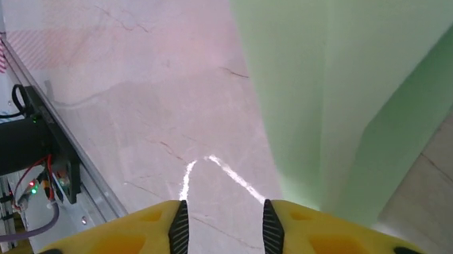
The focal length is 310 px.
the depth at the sheet @ (351, 26)? Reply in plain English.
Answer: Close to 90mm.
Gripper needs to face the sheet @ (351, 26). What's the shift across and up/down? Reply in plain English.
Answer: 37mm right and 51mm up, then it's aligned.
